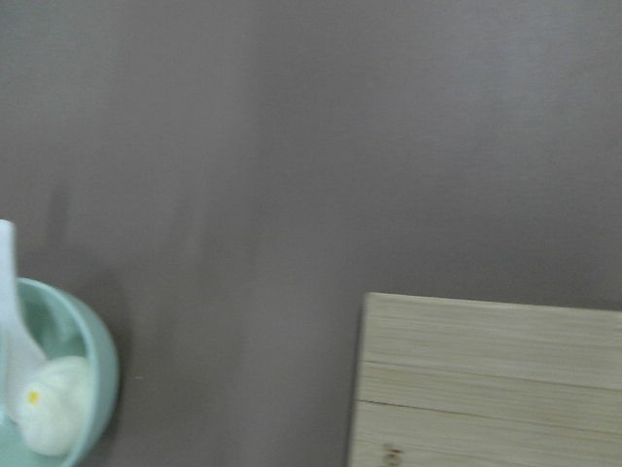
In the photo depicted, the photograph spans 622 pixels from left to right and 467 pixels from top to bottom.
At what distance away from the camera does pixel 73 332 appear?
0.32m

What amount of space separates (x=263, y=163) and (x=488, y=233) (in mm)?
159

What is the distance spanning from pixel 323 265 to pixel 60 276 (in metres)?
0.20

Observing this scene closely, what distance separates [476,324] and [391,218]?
0.280ft

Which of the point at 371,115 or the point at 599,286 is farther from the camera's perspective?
the point at 371,115

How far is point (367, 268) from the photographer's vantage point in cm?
29.6

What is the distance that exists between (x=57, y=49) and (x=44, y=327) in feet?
0.75

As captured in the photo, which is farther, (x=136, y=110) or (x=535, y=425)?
(x=136, y=110)

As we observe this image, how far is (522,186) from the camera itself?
287mm

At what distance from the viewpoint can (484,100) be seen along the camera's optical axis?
300mm

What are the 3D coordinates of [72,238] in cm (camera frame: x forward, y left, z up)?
(34.1, 18.2, -0.5)

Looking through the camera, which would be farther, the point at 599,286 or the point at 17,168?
the point at 17,168

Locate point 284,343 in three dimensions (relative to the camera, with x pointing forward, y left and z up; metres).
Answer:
(0.298, 0.019, -0.074)

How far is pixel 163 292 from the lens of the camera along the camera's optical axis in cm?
32.0

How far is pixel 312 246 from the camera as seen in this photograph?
0.31 meters

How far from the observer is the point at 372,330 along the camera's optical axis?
273mm

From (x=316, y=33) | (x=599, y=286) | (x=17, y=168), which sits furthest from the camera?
(x=17, y=168)

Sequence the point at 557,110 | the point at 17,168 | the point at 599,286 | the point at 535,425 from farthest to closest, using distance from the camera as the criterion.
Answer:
the point at 17,168 > the point at 557,110 > the point at 599,286 > the point at 535,425

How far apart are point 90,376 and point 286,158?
0.20 m

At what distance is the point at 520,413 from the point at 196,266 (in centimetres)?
22.3

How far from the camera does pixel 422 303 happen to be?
267mm

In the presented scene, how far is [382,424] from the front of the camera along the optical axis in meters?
0.26

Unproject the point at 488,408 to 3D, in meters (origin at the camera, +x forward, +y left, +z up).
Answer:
(0.250, -0.098, -0.098)
